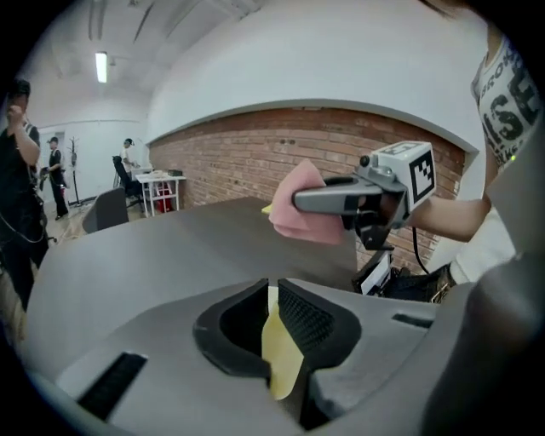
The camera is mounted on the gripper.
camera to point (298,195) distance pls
0.152 meters
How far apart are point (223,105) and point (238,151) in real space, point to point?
0.418 meters
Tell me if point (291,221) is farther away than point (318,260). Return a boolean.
false
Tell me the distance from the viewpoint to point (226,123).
1.001 meters
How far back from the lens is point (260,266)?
0.347 meters
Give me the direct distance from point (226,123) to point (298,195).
1.274 meters
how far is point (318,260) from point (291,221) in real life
0.306 meters
